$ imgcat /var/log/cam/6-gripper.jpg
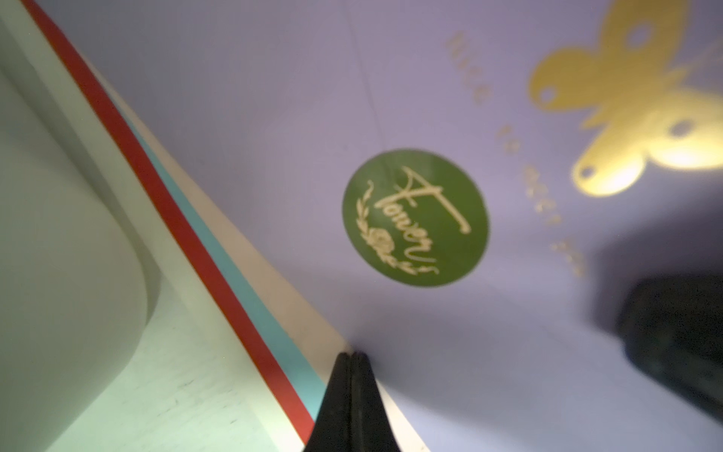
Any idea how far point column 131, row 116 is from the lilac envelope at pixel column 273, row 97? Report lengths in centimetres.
about 4.8 cm

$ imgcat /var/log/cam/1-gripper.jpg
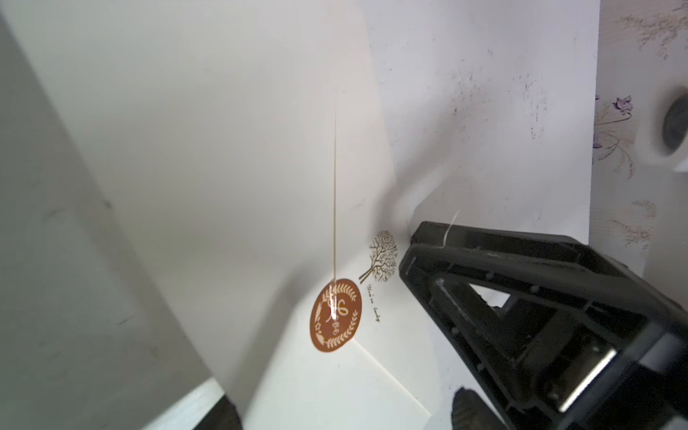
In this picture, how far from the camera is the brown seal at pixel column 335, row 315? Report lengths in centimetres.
about 13.6 cm

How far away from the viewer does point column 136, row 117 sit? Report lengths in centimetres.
about 8.4 cm

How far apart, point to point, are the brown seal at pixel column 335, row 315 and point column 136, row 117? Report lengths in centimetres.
about 9.6 cm

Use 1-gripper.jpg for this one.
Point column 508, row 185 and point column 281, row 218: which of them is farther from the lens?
point column 508, row 185

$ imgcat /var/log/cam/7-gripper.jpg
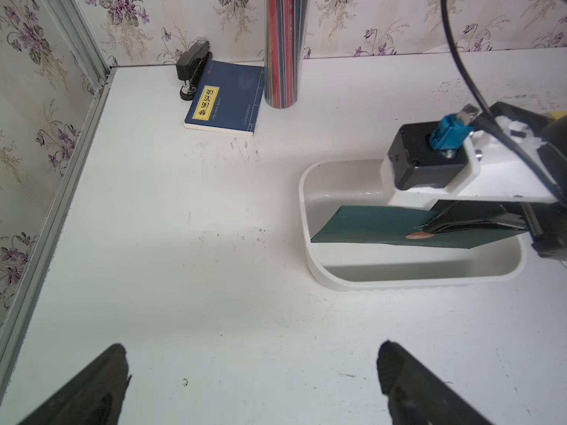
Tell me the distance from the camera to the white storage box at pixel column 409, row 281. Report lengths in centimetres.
about 31.6 cm

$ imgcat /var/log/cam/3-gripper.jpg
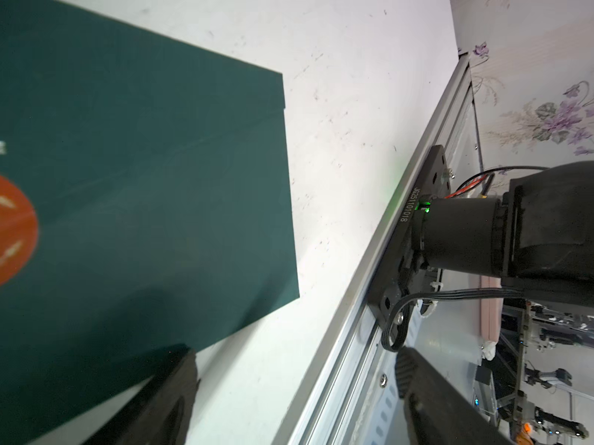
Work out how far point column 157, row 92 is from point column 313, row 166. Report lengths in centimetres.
about 8.2 cm

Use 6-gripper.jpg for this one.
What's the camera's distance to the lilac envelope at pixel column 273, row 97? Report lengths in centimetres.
about 7.4 cm

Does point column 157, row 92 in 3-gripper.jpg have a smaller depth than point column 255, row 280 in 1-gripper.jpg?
yes

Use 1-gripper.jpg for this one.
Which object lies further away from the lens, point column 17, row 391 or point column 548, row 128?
point column 548, row 128

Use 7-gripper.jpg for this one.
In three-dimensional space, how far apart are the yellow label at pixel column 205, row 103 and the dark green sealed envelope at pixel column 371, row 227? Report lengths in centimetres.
about 36.7 cm

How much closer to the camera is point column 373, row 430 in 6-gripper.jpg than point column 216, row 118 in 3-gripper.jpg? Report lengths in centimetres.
4.0 cm

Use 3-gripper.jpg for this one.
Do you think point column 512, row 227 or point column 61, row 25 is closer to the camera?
point column 61, row 25

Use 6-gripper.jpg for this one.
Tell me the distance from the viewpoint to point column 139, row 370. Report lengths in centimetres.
about 10.2 cm

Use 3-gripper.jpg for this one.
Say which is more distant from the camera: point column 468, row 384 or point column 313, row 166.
point column 468, row 384

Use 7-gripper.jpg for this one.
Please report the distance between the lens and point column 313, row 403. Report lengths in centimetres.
about 27.4 cm

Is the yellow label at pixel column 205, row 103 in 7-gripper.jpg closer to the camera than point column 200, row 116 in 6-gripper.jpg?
no

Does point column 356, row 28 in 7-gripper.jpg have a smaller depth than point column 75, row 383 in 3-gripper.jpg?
no

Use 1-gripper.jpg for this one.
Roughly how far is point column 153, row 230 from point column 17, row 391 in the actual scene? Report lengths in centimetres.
about 4.4 cm

